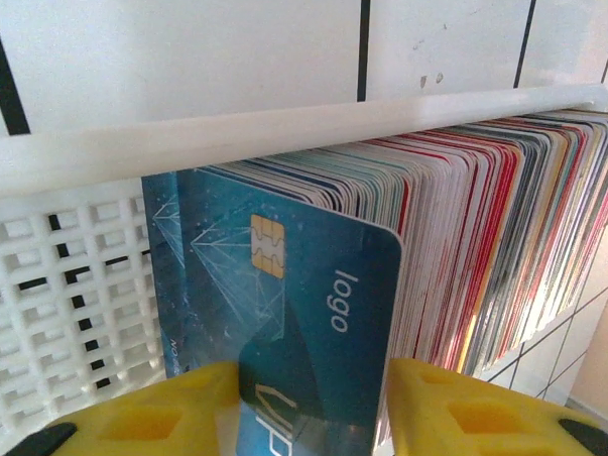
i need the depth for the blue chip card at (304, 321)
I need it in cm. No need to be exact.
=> ~7 cm
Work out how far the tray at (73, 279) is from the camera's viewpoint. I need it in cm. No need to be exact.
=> ~10 cm
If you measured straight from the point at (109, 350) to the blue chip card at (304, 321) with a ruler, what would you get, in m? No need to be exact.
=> ~0.07 m
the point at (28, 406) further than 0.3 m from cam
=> no
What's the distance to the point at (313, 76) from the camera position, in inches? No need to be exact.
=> ~5 in
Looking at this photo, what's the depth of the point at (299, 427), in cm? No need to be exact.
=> ~8 cm
